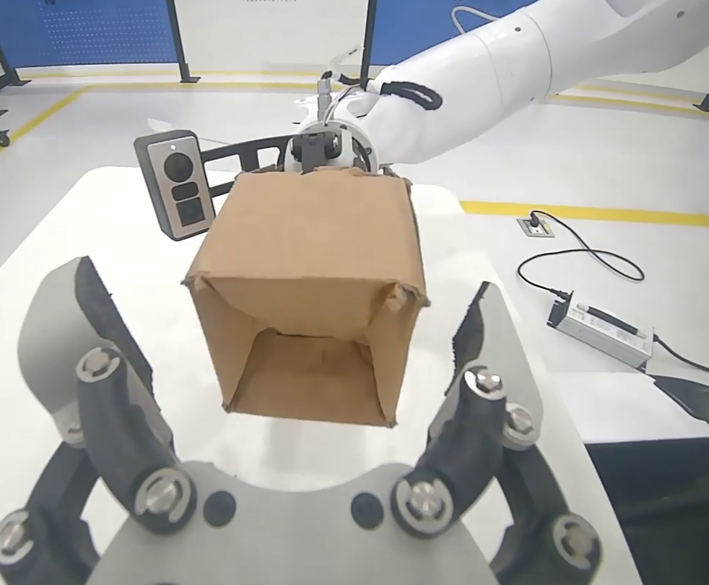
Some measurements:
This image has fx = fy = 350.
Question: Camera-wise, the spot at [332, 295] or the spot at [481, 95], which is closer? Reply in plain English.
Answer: Looks like the spot at [332, 295].

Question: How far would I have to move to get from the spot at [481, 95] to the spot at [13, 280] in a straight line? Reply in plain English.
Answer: Best guess: 50.4 cm.

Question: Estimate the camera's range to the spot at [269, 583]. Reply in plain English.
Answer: Somewhere near 5.3 cm.

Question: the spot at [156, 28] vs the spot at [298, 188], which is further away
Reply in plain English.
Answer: Probably the spot at [156, 28].

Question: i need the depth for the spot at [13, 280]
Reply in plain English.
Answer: About 32.1 cm.

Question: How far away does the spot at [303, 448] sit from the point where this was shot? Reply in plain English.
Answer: I'd say 27.5 cm.

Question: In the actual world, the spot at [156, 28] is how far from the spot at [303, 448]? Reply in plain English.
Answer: It comes to 312.3 cm.

